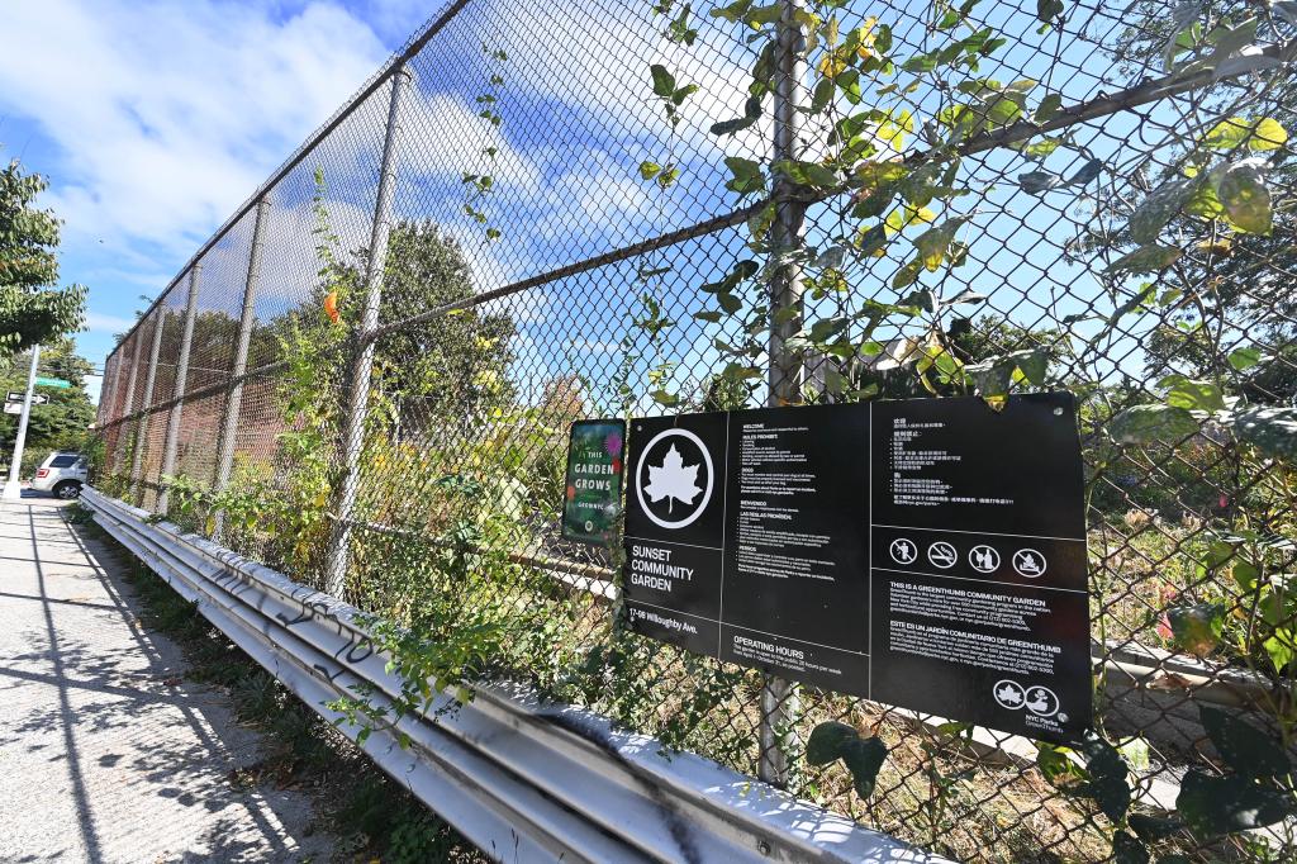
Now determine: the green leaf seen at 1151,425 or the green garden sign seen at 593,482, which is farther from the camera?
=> The green garden sign
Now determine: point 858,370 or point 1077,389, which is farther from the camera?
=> Point 858,370
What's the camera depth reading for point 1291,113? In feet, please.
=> 4.1 feet
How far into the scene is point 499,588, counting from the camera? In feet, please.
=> 8.6 feet
